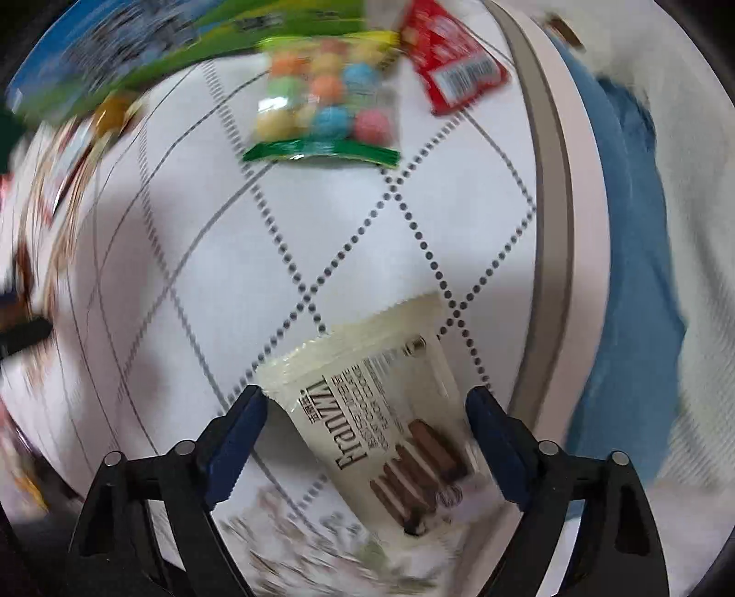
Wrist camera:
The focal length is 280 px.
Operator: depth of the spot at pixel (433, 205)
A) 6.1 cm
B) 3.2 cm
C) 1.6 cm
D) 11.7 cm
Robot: D
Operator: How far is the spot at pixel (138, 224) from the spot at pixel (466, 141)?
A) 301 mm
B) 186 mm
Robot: B
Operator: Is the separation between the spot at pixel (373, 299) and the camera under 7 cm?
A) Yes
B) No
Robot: B
